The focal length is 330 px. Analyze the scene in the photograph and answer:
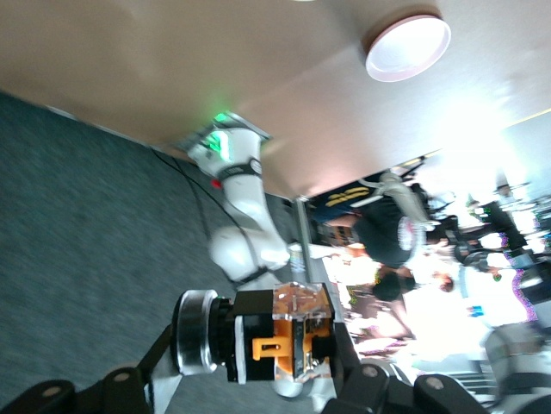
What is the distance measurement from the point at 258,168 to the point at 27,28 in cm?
58.0

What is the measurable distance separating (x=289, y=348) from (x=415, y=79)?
93.9 centimetres

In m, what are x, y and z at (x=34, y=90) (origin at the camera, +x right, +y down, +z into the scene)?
(-0.519, -0.255, 0.705)

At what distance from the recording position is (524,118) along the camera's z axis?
123.6cm

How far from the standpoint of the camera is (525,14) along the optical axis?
0.74 metres

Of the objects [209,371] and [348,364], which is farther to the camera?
[209,371]

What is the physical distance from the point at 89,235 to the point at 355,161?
97.7cm

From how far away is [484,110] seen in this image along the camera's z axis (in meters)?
1.12

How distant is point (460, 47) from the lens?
2.638 ft

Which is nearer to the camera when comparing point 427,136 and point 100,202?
point 100,202

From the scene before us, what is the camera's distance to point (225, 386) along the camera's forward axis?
103.7 cm

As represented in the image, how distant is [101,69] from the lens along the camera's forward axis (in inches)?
26.76

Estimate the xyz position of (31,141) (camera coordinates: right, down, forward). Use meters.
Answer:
(-0.564, -0.159, 0.754)

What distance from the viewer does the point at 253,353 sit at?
5.25 inches

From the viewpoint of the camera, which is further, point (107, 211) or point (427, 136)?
point (427, 136)

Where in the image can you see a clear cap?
(288, 341)

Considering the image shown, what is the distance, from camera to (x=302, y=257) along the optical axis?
1.63 metres

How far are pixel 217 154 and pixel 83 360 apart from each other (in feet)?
1.96
